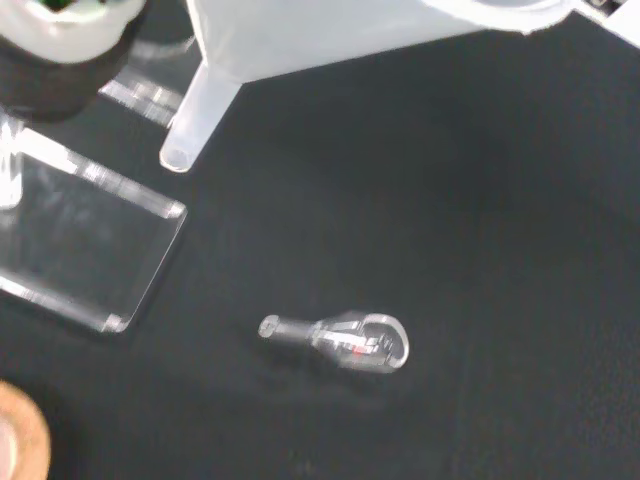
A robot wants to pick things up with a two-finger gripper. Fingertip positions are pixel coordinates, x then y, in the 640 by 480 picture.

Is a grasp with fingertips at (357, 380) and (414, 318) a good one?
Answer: No

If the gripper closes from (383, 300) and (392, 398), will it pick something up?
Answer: Yes

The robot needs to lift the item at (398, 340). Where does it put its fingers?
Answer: [[378, 301], [393, 396]]

